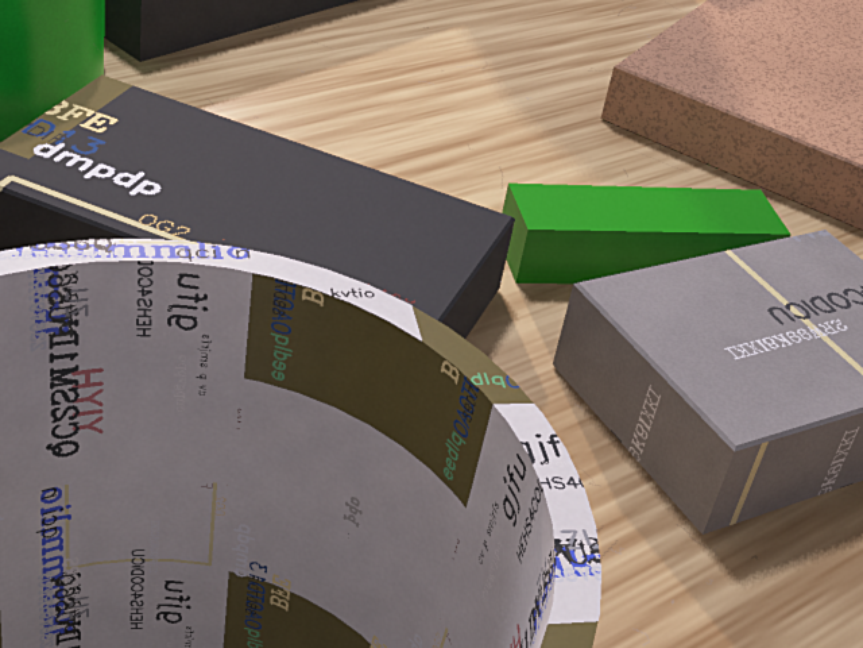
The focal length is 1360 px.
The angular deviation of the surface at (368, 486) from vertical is 2 deg.
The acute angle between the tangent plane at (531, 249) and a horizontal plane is 90 deg.
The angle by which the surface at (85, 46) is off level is 90 deg.
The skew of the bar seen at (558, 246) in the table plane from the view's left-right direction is 11 deg.
